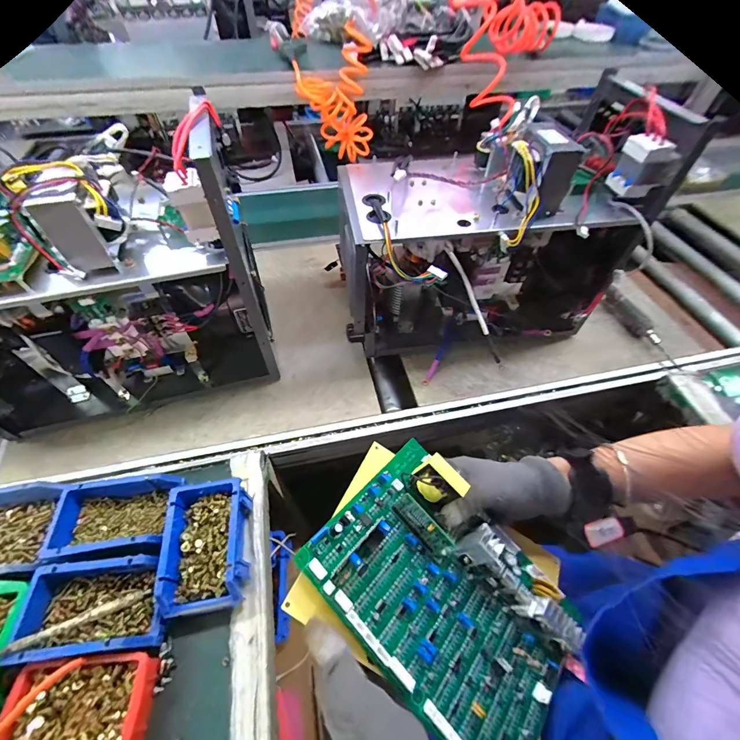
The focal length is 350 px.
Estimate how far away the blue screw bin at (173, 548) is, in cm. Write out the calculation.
Opposite edges: (207, 482), (201, 613)
True span ~ 18.9 cm
Span in pixels = sqrt((207 - 201)**2 + (613 - 482)**2) = 131 px
Depth = focal length * true span / span in pixels = 350 * 18.9 / 131 = 50.5 cm
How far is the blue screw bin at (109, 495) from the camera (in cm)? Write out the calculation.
Opposite edges: (40, 559), (183, 480)
True span ~ 24.9 cm
Span in pixels = sqrt((183 - 40)**2 + (559 - 480)**2) = 163 px
Depth = focal length * true span / span in pixels = 350 * 24.9 / 163 = 53.5 cm
